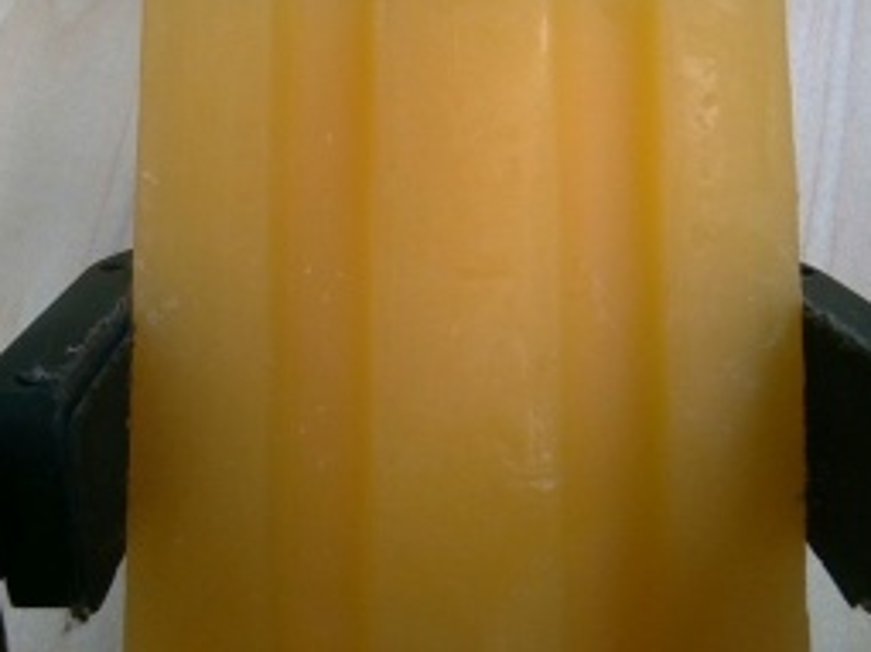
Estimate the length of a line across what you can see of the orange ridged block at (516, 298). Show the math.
Real size ≈ 6.7 cm
Opposite edges: (134, 298), (797, 298)
Size in the image = 797 - 134 = 663 px
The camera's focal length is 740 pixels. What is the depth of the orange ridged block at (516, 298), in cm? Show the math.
Distance from the camera = focal length · real size / size in the image = 740 · 6.7 / 663 = 7.5 cm
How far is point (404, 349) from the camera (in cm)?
7.2
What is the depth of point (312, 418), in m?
0.073
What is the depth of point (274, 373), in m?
0.073
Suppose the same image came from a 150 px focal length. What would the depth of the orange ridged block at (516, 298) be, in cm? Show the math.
Distance from the camera = focal length · real size / size in the image = 150 · 6.7 / 663 = 1.5 cm
